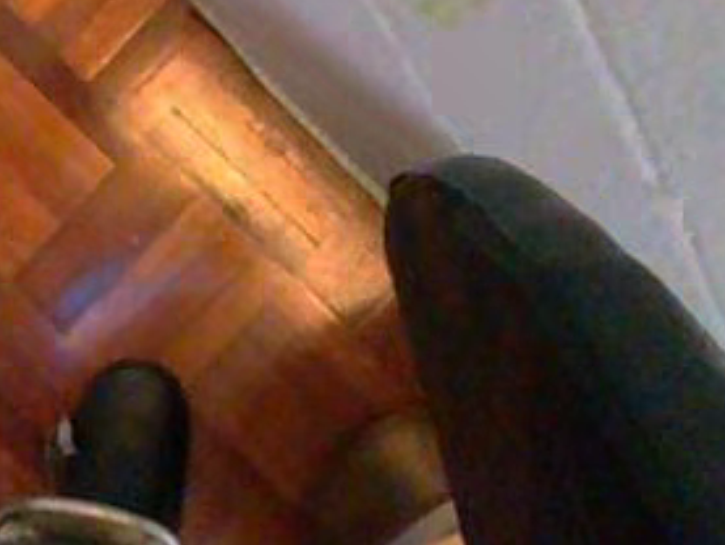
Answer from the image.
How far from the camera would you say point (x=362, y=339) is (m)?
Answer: About 0.662 metres.
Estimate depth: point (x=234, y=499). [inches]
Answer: It's about 26.2 inches away.
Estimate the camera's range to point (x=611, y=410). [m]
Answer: Maybe 0.069 metres.
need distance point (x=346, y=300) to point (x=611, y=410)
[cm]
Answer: 58.9 centimetres or so.
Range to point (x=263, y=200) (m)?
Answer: Depth: 0.647 metres.
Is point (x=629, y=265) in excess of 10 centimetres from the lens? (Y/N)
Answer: N
